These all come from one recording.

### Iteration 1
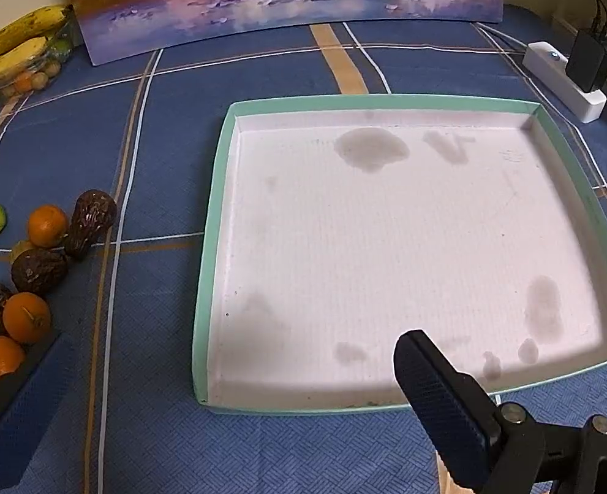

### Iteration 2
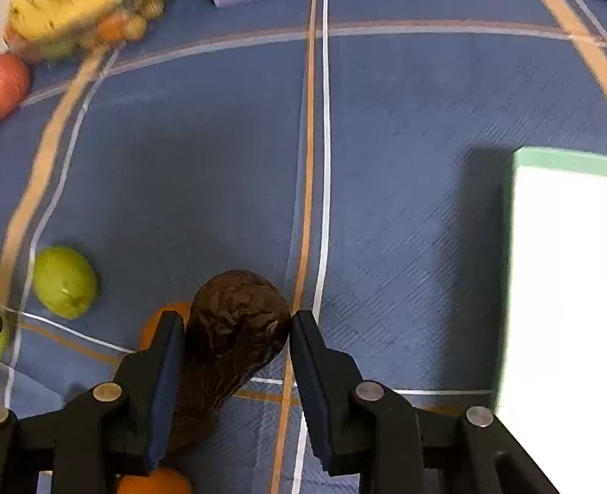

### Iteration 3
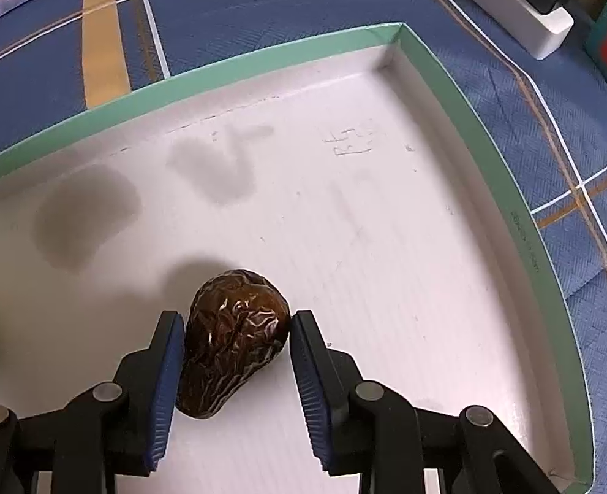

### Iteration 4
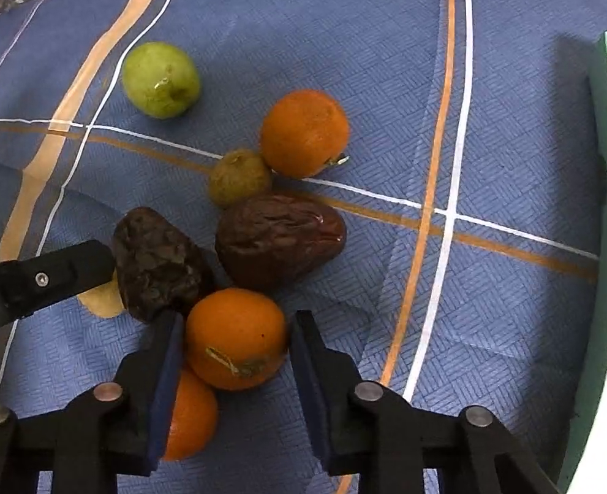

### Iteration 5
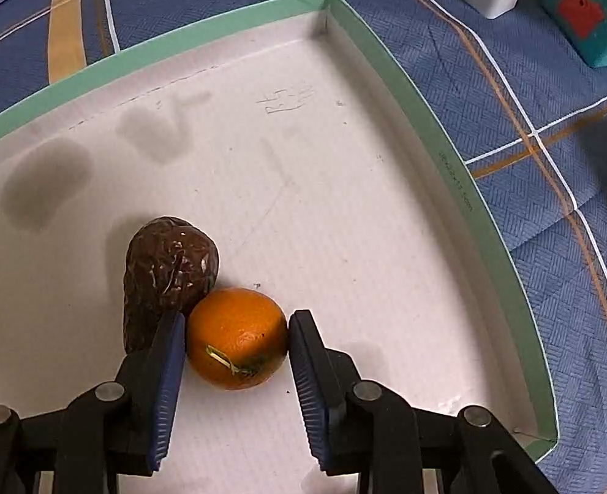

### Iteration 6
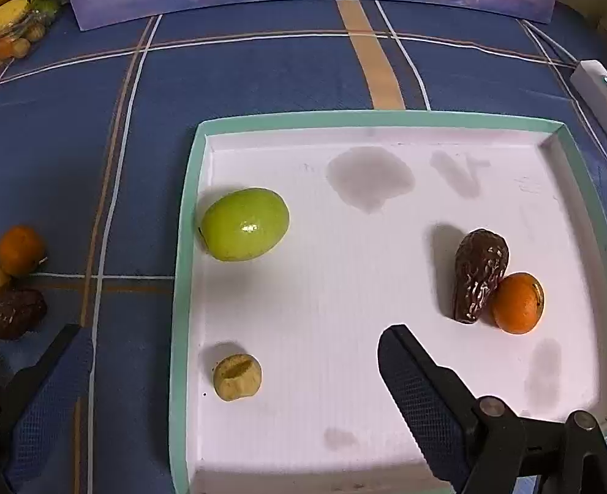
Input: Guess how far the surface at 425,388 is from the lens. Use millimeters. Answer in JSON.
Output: {"estimate_mm": 85}
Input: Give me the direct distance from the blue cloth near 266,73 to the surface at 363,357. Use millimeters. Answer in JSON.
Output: {"estimate_mm": 225}
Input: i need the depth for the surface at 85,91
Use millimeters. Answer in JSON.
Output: {"estimate_mm": 278}
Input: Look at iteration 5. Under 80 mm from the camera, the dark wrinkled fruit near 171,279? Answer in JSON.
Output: {"estimate": false}
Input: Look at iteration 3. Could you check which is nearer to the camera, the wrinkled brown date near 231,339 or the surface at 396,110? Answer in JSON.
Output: {"estimate": "wrinkled brown date near 231,339"}
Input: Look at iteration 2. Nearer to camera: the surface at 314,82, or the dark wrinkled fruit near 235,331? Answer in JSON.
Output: {"estimate": "dark wrinkled fruit near 235,331"}
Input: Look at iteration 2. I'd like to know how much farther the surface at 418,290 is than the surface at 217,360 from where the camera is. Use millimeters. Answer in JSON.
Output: {"estimate_mm": 54}
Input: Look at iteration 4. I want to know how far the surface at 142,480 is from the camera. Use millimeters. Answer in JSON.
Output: {"estimate_mm": 128}
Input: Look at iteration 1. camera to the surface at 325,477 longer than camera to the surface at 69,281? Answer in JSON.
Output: {"estimate": false}
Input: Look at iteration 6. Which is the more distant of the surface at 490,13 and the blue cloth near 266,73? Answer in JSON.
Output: {"estimate": "surface at 490,13"}
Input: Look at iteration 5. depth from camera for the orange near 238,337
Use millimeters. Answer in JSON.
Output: {"estimate_mm": 110}
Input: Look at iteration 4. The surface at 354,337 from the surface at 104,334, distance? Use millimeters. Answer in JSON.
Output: {"estimate_mm": 111}
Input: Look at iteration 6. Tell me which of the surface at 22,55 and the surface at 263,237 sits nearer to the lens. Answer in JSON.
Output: {"estimate": "surface at 263,237"}
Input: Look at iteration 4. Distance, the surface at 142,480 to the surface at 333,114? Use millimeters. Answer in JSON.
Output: {"estimate_mm": 168}
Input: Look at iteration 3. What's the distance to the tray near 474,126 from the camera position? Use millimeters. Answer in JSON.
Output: {"estimate_mm": 144}
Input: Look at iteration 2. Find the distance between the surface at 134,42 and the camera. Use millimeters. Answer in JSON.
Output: {"estimate_mm": 288}
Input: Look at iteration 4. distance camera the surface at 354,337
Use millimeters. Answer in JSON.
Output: {"estimate_mm": 132}
